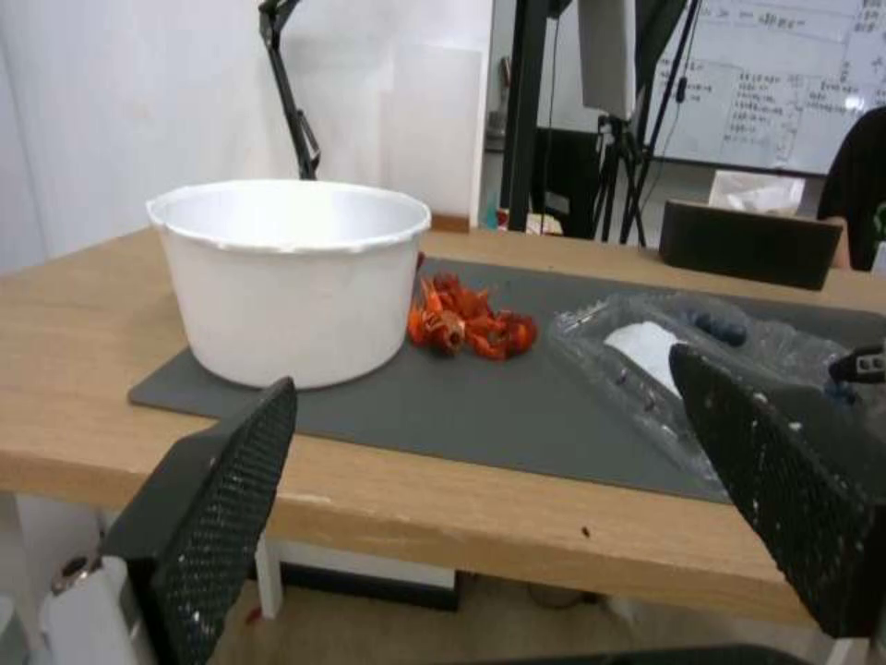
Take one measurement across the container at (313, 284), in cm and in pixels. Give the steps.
Actual size ≈ 17.3 cm
Endpoints: (173, 284), (412, 284)
Apparent size = 412 − 173 = 239 px
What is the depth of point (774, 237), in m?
0.669
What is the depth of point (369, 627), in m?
1.080
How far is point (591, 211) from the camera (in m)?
2.489
